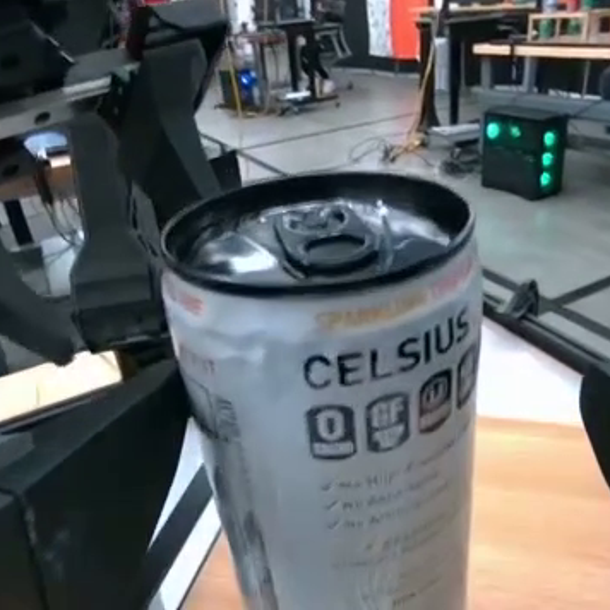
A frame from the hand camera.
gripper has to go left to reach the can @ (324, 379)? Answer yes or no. Yes
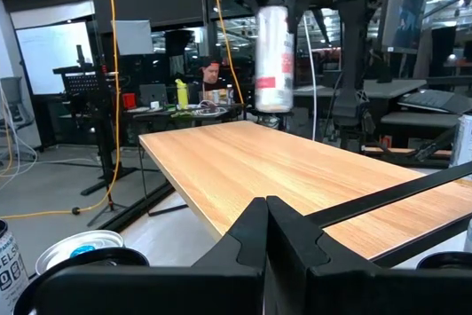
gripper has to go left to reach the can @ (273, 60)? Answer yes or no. No
